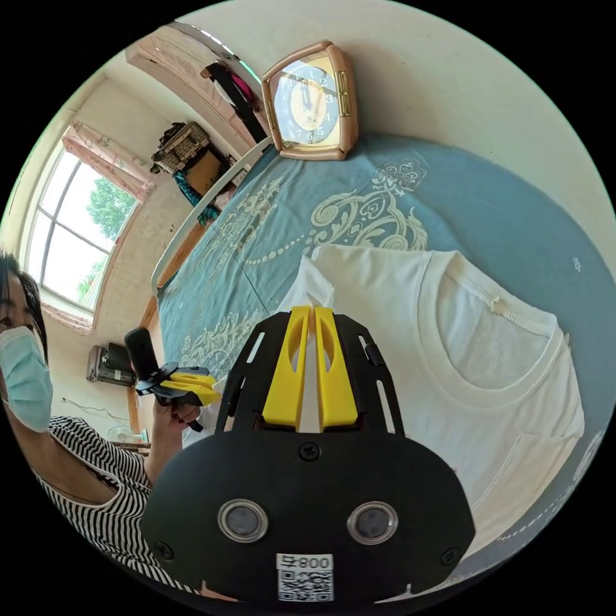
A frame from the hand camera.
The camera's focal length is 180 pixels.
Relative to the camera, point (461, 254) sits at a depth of 26.6cm.
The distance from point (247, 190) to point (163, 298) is 82.7cm.
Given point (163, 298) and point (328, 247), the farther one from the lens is point (163, 298).
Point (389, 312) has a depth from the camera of 31.9cm.
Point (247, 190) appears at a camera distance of 79.6cm.
